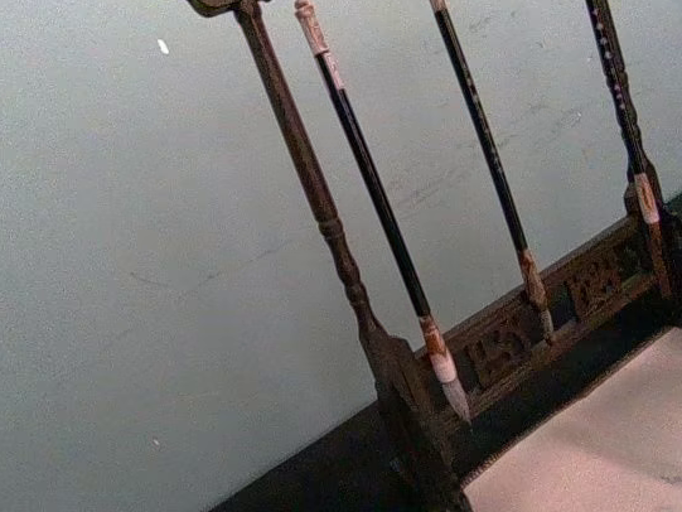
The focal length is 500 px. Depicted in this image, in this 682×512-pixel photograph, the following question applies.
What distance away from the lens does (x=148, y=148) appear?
1.180 feet

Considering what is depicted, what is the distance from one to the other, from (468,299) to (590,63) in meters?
0.272

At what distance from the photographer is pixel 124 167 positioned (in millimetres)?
356

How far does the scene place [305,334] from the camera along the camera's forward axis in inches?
17.47

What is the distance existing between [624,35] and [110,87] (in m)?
0.505

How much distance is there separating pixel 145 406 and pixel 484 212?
0.356 metres

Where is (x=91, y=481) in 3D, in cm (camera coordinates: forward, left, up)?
(39.6, 20.2, -18.2)

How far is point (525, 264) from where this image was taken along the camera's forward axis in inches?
11.84

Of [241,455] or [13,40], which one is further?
[241,455]

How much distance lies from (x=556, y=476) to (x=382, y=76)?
1.050 ft

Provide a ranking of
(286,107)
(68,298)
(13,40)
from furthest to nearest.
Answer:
1. (68,298)
2. (13,40)
3. (286,107)

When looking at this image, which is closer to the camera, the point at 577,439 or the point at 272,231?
the point at 577,439

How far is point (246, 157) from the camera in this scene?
39.0 cm

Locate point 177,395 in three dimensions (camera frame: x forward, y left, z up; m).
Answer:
(0.409, 0.136, -0.116)

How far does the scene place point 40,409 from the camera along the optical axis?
1.210 feet

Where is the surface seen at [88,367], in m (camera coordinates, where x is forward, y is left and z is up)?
(0.377, 0.195, -0.086)

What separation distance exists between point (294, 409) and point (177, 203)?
21.3 cm

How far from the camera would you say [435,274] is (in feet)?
1.595

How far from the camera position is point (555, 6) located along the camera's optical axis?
47.7cm

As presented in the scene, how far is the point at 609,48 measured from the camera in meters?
0.309

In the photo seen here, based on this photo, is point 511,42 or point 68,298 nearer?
point 68,298

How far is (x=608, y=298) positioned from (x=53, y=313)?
389mm

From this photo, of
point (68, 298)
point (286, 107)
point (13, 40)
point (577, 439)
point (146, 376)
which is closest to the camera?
point (286, 107)
